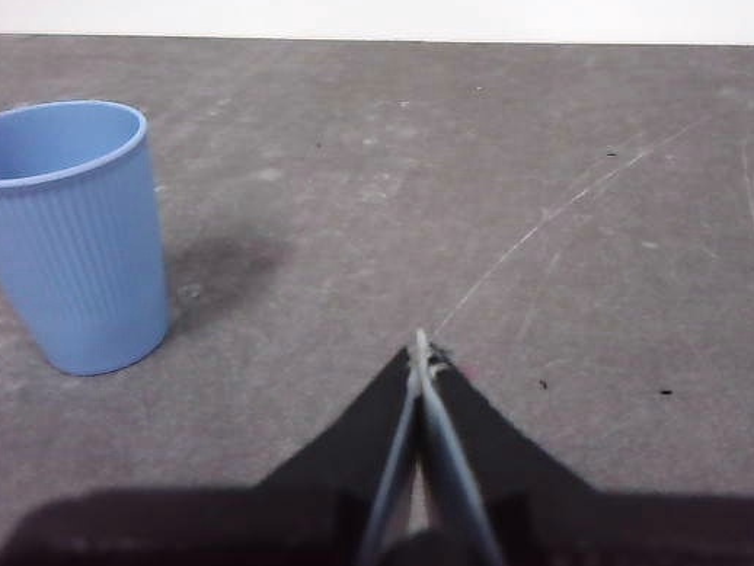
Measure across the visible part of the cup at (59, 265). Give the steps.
True size ≈ 12.4 cm
Opposite edges: (37, 104), (74, 374)
Size in pixels = √((74 - 37)² + (374 - 104)²) = 273 px
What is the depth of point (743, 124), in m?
0.520
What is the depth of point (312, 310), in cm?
34.0
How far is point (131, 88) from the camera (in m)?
0.618
